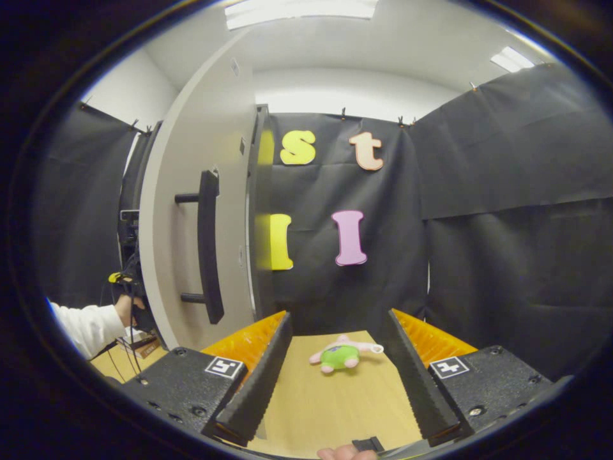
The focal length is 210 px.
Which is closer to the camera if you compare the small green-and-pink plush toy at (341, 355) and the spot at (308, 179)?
the small green-and-pink plush toy at (341, 355)
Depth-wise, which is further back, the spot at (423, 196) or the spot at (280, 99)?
the spot at (280, 99)
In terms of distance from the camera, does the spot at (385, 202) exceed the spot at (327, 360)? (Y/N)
Y
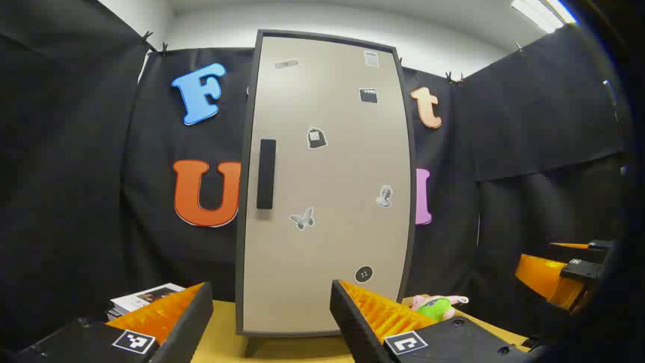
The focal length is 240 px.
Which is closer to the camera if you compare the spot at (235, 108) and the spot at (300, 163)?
the spot at (300, 163)
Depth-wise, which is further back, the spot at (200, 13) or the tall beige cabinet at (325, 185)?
the spot at (200, 13)
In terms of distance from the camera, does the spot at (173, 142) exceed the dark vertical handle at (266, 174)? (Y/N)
Y
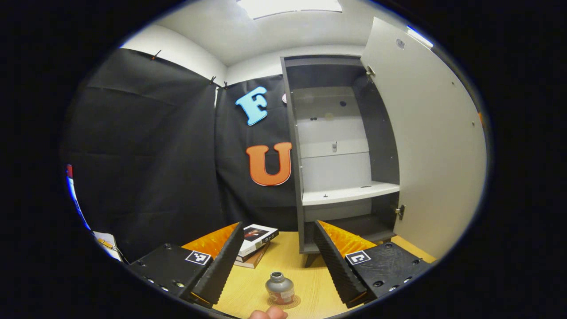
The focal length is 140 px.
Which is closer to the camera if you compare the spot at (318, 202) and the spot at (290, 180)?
the spot at (318, 202)
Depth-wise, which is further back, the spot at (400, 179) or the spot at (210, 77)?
the spot at (210, 77)
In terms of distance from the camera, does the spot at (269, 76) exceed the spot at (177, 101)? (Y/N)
Y
